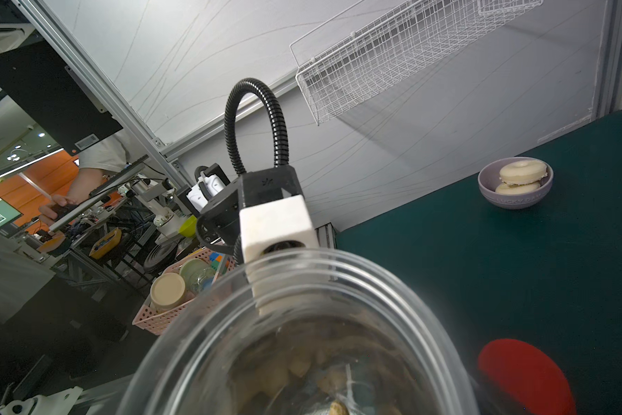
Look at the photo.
1. what correction lines the end effector up with the red lid located at (526, 378)? horizontal and vertical
(a) 202 mm left / 145 mm up (b) 202 mm right / 145 mm down (c) 202 mm left / 145 mm down (d) 202 mm right / 145 mm up
b
2. From the tips of the fingers, how far forward along the approach axis is the red lid located at (526, 378)?
(a) 16 mm (b) 32 mm (c) 66 mm
c
